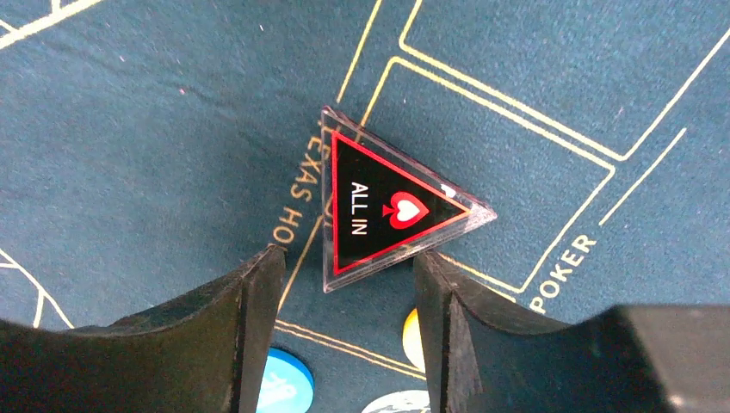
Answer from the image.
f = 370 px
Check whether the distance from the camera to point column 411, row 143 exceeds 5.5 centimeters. Yes.
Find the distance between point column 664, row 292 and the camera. 15.4 centimeters.
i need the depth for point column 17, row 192 14.2 centimeters.
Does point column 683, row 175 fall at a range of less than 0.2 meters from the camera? Yes.
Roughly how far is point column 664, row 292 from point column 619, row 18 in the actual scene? 11.3 centimeters.
